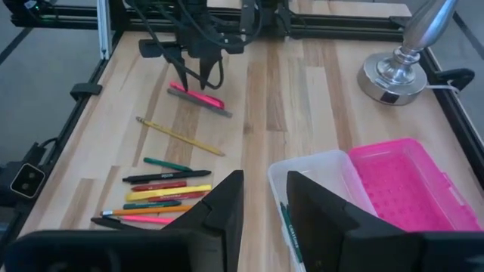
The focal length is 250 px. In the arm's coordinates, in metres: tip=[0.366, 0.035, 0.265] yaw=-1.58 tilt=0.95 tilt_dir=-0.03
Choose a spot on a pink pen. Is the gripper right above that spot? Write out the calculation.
Pink pen: pixel (134, 218)
Spot straight below the gripper: (245, 262)
Error right in the picture ≈ -0.167 m
Error up in the picture ≈ 0.057 m
Picture right, in the arm's axes = (cos(yaw), sin(yaw)) = (cos(-1.58), sin(-1.58)) = (-0.009, -1.000)
Picture up, in the arm's axes = (-sin(yaw), cos(yaw)) = (1.000, -0.009)
Move = error right * picture right + error up * picture up = -0.167 * (-0.009, -1.000) + 0.057 * (1.000, -0.009) = (0.059, 0.166) m
New position = tip + move = (0.366, 0.035) + (0.059, 0.166) = (0.425, 0.201) m
Distance to move = sqrt(0.059^2 + 0.166^2) = 0.176 m
Lined up (within 0.02 m)? 0.176 >= 0.02, so no
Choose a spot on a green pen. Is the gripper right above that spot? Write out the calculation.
Green pen: pixel (167, 165)
Spot straight below the gripper: (245, 262)
Error right in the picture ≈ -0.132 m
Error up in the picture ≈ 0.147 m
Picture right, in the arm's axes = (cos(yaw), sin(yaw)) = (cos(-1.58), sin(-1.58)) = (-0.009, -1.000)
Picture up, in the arm's axes = (-sin(yaw), cos(yaw)) = (1.000, -0.009)
Move = error right * picture right + error up * picture up = -0.132 * (-0.009, -1.000) + 0.147 * (1.000, -0.009) = (0.148, 0.131) m
New position = tip + move = (0.366, 0.035) + (0.148, 0.131) = (0.514, 0.166) m
Distance to move = sqrt(0.148^2 + 0.131^2) = 0.198 m
Lined up (within 0.02 m)? 0.198 >= 0.02, so no
